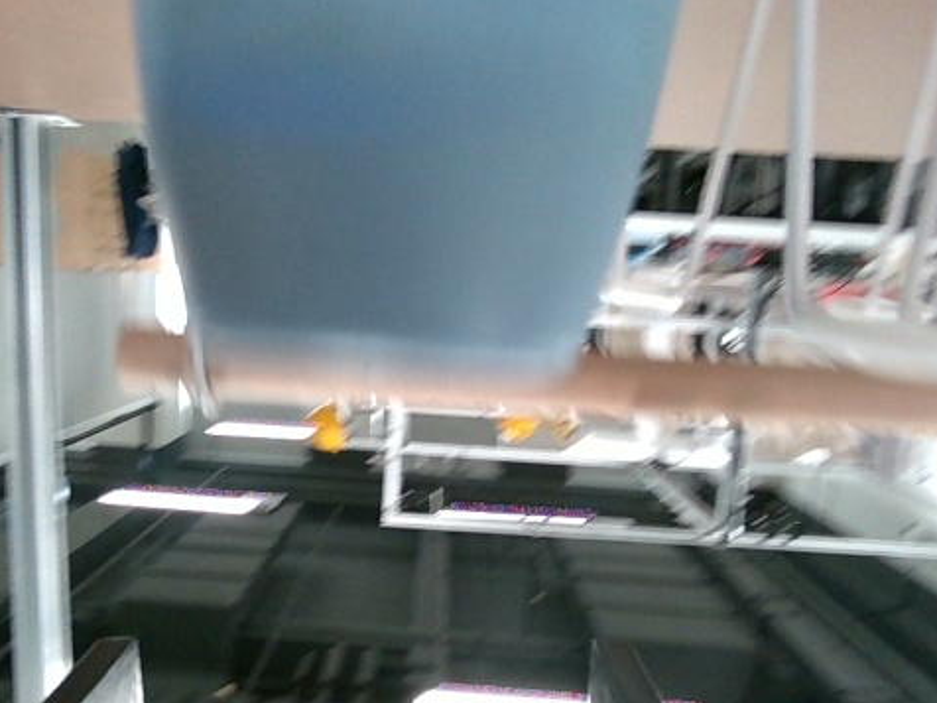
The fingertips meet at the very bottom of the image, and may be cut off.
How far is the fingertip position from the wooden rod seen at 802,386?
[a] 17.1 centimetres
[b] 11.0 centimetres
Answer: [b] 11.0 centimetres
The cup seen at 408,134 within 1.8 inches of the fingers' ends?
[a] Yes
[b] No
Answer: [b] No
